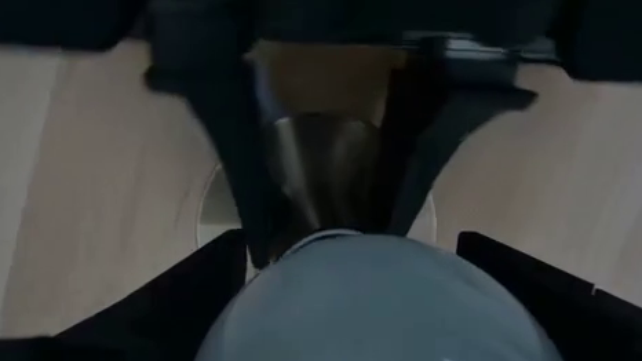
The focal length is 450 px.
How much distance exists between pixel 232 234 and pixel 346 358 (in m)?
0.047

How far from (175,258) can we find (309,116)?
91mm

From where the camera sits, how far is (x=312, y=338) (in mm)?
68

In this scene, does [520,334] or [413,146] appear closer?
[520,334]

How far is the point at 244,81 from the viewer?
0.129 m

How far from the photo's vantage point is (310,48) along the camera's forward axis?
20.0 cm

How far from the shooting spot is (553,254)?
0.217m

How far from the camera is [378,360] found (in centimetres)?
6.6

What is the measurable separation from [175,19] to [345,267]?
84 millimetres

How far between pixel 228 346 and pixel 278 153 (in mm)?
123

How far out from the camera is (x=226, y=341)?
74mm

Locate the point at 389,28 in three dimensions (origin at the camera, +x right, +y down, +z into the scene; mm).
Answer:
(12, -27, 78)

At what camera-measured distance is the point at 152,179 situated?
0.666ft

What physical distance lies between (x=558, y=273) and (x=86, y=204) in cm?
19.3

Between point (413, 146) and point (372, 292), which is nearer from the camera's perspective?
point (372, 292)

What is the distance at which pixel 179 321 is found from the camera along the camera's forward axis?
0.219 feet

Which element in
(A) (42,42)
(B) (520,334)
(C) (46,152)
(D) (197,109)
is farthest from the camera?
(C) (46,152)

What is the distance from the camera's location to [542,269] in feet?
0.281

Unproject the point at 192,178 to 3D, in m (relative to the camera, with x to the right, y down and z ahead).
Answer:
(-0.059, -0.001, 0.204)

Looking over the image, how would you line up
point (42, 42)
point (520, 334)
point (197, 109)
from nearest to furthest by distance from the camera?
point (520, 334), point (42, 42), point (197, 109)

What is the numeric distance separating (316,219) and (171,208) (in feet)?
0.232

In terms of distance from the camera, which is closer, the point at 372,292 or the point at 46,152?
the point at 372,292

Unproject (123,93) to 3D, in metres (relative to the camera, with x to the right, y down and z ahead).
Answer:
(-0.089, -0.039, 0.197)
